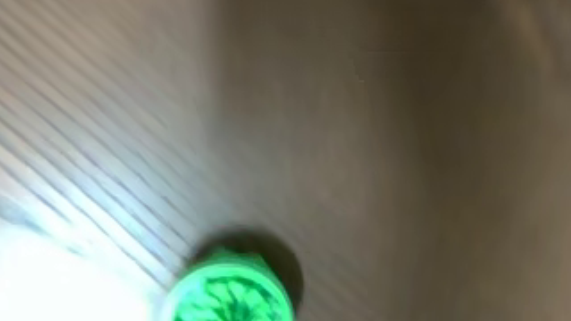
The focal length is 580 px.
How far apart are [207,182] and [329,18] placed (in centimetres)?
8.2

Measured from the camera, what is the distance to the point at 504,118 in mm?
249

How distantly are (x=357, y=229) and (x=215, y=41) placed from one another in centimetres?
9.8

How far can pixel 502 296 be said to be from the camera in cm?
26.1

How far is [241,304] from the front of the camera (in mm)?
222

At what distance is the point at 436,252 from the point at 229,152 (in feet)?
0.327

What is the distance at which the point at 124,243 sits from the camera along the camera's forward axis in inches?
9.28

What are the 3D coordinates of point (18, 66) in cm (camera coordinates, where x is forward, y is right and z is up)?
(22.1, -10.4, 3.6)

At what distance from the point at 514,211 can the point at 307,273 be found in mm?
94

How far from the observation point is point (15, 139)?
0.736ft

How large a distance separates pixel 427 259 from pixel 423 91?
2.85 inches

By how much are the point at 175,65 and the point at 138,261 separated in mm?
82

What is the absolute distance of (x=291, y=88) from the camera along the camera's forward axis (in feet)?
0.772

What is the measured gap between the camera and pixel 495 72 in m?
0.245

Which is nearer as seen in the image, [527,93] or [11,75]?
[11,75]

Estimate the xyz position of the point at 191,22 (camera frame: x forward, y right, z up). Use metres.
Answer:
(0.226, -0.037, 0.054)

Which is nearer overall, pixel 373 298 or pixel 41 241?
pixel 41 241

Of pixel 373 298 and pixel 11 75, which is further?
pixel 373 298

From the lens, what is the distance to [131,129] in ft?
0.753

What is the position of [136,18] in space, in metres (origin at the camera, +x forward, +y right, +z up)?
(0.224, -0.058, 0.055)

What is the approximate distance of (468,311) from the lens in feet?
0.853
